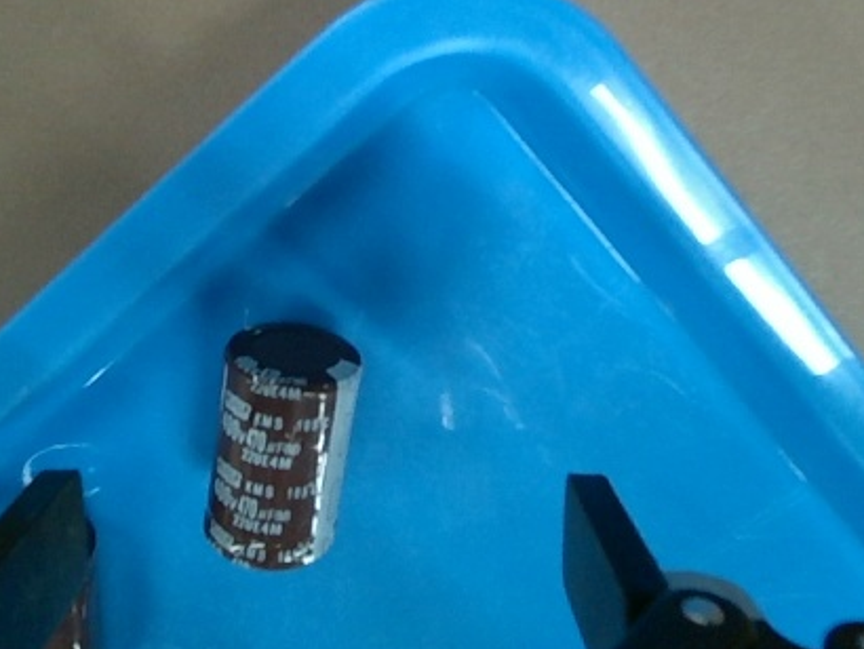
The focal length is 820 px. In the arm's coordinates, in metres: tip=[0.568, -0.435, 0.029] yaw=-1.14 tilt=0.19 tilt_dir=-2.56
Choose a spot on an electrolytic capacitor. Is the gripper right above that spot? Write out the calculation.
Electrolytic capacitor: at (279, 445)
Where the gripper would land: (325, 497)
Gap right in the image ≈ -0.009 m
Gap up in the image ≈ 0.013 m
Image right, in the arm's axes = (cos(yaw), sin(yaw)) = (cos(-1.14), sin(-1.14)) = (0.418, -0.909)
Image up, in the arm's axes = (-sin(yaw), cos(yaw)) = (0.909, 0.418)
Move = gap right × image right + gap up × image up = -0.009 × (0.418, -0.909) + 0.013 × (0.909, 0.418) = (0.008, 0.014) m
Goal = tip + move = (0.568, -0.435) + (0.008, 0.014) = (0.576, -0.421) m
Length of the move = √(0.008² + 0.014²) = 0.016 m
Lined up (within 0.02 m)? 0.016 < 0.02, so yes
